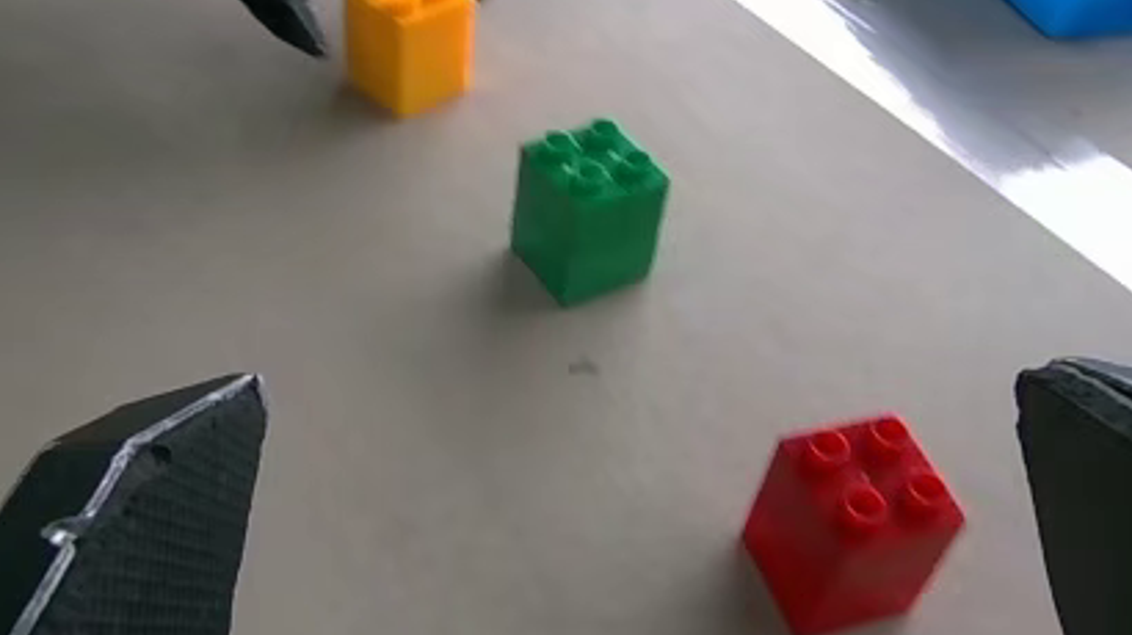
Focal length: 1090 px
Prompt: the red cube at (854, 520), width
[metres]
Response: Around 0.044 metres, I'd say.

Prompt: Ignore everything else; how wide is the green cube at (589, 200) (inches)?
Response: 1.5 inches wide.

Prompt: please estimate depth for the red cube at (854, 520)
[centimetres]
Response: Maybe 21.3 centimetres.

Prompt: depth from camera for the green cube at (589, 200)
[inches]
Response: Somewhere near 10.9 inches.

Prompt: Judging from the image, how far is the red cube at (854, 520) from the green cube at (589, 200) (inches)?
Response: I get 4.2 inches.

